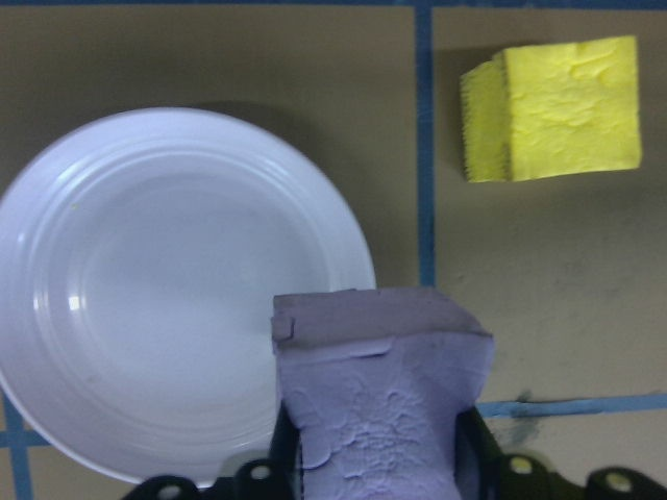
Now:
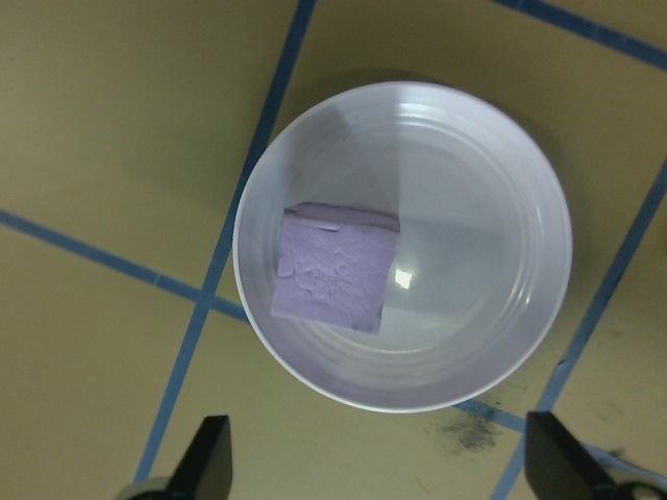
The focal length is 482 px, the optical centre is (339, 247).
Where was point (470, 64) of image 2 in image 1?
[176, 76]
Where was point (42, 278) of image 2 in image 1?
out of view
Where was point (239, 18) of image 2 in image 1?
out of view
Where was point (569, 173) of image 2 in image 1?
[330, 142]
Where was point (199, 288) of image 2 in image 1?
[4, 429]
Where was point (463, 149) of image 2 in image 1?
[206, 164]
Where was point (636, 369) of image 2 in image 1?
[496, 305]
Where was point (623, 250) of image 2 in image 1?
[422, 194]
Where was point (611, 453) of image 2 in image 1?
[519, 400]
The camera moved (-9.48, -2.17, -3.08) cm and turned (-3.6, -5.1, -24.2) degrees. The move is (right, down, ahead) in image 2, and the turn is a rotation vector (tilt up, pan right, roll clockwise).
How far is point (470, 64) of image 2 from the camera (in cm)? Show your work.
Same point in image 1: (176, 76)
Lens distortion: small
Corrected for the turn = (176, 76) rotated by (3.6, 5.1, 24.2) degrees = (308, 2)
Disparity in x = 308 - 470 = -162 px
Pixels from centre = 308 - 339 = -31 px
Depth = (focal length * move right - pixels from centre * move ahead) / disparity = (482 * (-9.48) - (-31) * (-3.08)) / (-162) = (-4569.36 - 95.48) / (-162) = -4664.84 / (-162) = 28.8 cm
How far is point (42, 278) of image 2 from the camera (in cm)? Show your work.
Same point in image 1: out of view, so can't triangulate
Estimated depth ≈ 33.0 cm
